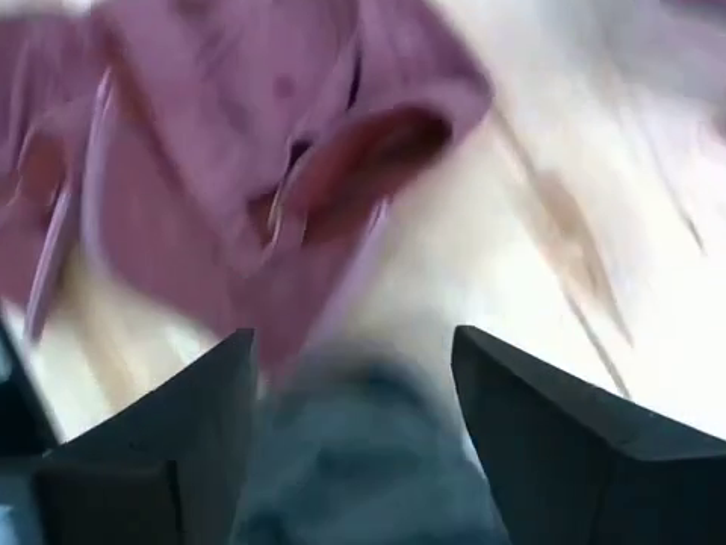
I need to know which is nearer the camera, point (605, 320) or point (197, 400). point (197, 400)
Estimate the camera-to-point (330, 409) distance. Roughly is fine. 24 centimeters
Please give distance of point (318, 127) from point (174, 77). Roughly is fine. 7 centimeters
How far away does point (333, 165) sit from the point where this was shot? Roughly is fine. 23 centimeters
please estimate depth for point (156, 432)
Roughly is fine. 6 centimeters
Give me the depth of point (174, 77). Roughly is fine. 22 centimeters
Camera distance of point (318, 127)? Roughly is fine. 24 centimeters
